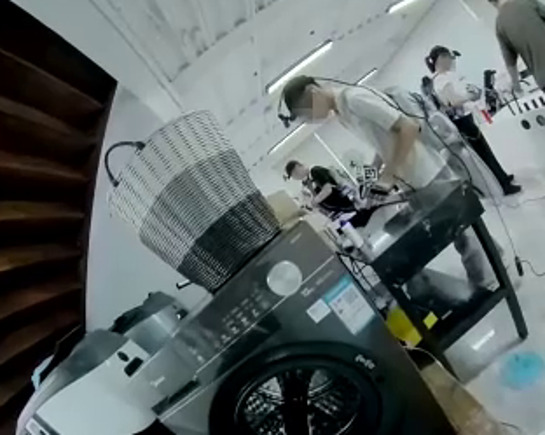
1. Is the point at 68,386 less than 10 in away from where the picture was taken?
No.
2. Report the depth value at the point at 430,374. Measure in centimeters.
82.9 cm.
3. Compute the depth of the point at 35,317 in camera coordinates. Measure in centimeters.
131.7 cm.
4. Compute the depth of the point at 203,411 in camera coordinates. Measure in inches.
18.6 in.
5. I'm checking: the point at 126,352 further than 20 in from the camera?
Yes.
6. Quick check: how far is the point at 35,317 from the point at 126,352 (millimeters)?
1119 mm.
